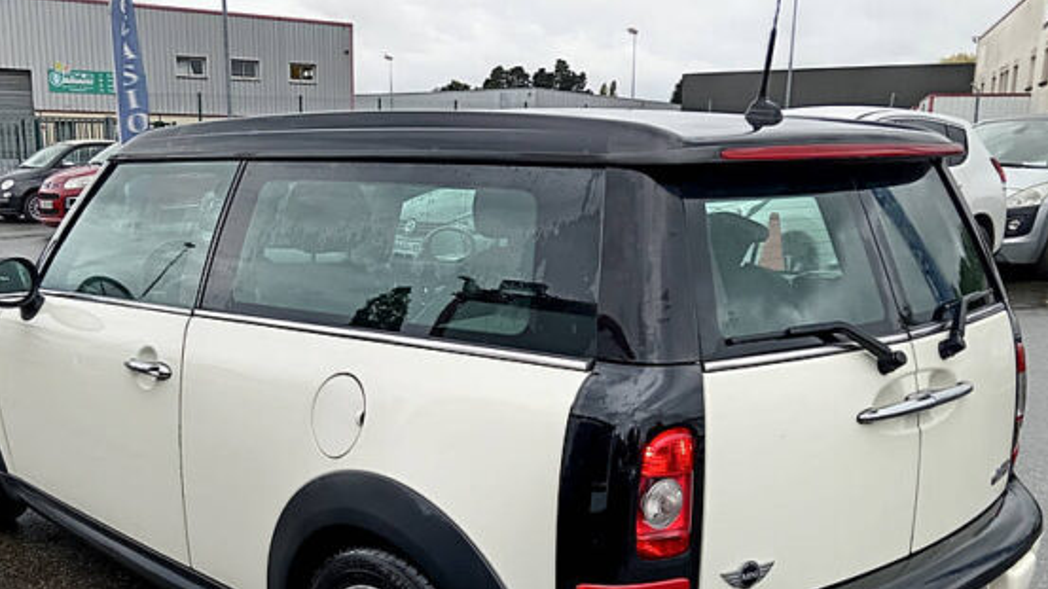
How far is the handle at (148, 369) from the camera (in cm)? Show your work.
Edges: (125, 361), (172, 375)
Real span ≈ 12.1 cm
Span in pixels = sqrt((172 - 125)^2 + (375 - 361)^2) = 49 px
Focal length ≈ 1090 px
Distance from the camera = focal length * real span / span in pixels = 1090 * 12.1 / 49 = 269.2 cm
